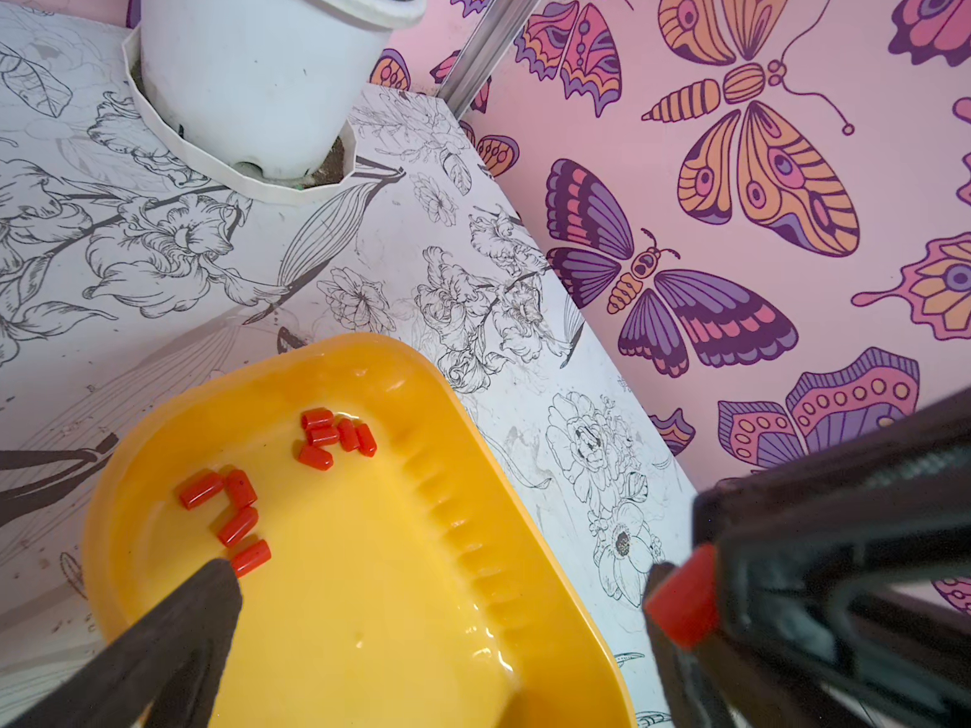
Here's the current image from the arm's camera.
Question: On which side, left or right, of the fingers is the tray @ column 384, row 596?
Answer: Left.

